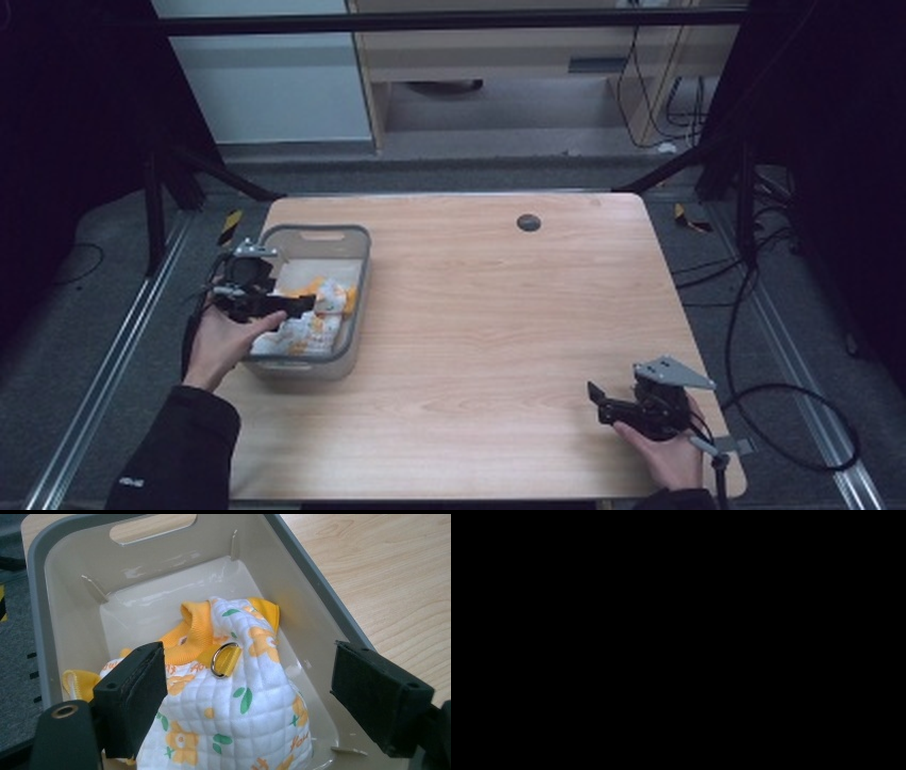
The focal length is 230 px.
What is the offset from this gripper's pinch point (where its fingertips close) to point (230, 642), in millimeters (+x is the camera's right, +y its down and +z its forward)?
(-7, -7, 43)

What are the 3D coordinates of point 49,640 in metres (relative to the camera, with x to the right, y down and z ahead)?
(-0.114, -0.001, 0.148)

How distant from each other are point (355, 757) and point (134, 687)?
17.8 cm

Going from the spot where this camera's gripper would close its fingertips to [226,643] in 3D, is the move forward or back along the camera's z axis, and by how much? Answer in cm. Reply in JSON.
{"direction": "forward", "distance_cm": 5.8}

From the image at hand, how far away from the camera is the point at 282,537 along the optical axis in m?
0.190

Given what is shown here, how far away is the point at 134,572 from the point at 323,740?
250mm

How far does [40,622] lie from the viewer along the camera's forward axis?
0.148 metres

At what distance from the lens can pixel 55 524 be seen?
0.598 ft

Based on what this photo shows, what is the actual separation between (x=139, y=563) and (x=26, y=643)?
92.9 cm

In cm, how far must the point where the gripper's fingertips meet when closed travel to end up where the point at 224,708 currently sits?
3.6

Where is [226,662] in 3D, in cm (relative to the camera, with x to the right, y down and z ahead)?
(0.1, 1.3, 14.9)

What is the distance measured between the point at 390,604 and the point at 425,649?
59 millimetres

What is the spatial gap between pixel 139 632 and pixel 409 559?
33.9cm

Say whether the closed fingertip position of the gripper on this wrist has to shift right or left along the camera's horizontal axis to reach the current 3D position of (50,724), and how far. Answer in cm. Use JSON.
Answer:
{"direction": "left", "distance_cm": 5.2}

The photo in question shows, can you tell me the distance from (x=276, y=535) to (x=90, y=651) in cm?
18.6

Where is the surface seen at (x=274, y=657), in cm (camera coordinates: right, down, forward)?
(2.8, 0.9, 13.1)

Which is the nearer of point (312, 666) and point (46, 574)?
point (46, 574)

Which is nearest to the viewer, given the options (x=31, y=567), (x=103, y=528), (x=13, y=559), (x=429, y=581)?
(x=31, y=567)

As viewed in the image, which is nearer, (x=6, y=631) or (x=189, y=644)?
(x=189, y=644)

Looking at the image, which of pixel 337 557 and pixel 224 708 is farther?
pixel 337 557

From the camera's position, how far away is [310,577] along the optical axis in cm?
17.4

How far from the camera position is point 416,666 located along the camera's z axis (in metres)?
0.235

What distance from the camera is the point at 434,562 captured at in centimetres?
28.8

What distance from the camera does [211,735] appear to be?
13.9 cm

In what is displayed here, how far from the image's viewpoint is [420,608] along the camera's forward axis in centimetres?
26.2

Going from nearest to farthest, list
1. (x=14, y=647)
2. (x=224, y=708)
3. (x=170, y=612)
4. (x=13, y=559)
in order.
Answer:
(x=224, y=708) → (x=170, y=612) → (x=14, y=647) → (x=13, y=559)

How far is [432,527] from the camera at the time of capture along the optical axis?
31.3 centimetres
